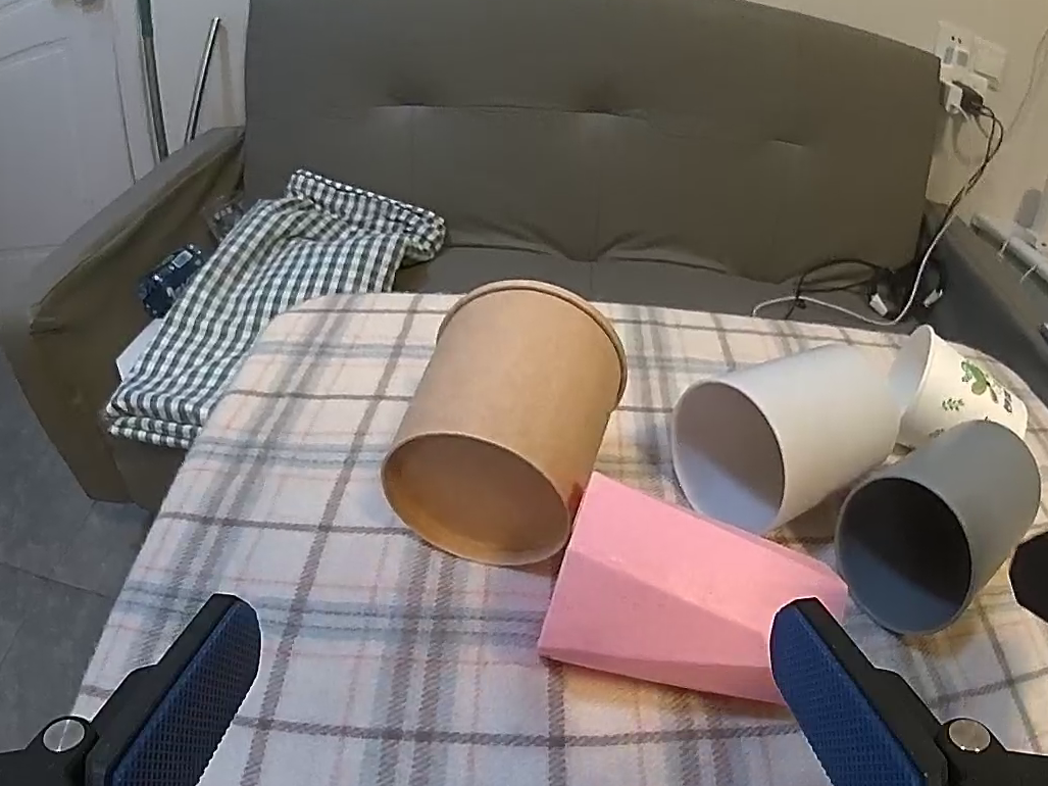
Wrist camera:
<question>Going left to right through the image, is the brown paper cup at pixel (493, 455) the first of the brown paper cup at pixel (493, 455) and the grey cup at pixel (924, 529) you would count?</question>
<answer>Yes</answer>
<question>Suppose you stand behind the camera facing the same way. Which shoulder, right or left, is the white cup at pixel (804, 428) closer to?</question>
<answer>Right</answer>
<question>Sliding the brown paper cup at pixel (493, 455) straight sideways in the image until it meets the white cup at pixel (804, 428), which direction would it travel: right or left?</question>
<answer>Right</answer>
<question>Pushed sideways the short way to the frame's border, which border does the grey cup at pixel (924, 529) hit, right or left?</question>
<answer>Right</answer>
